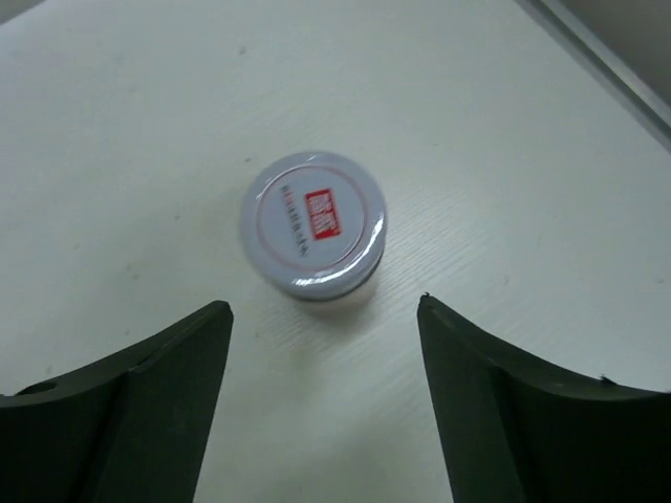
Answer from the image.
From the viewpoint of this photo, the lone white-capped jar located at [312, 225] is 168 millimetres away.
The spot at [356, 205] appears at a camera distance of 169 millimetres.
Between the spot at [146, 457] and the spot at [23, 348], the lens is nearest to the spot at [146, 457].
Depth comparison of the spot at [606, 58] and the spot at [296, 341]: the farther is the spot at [606, 58].
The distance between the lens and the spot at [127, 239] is 273 millimetres.
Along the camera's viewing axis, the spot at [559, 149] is 272 millimetres out.
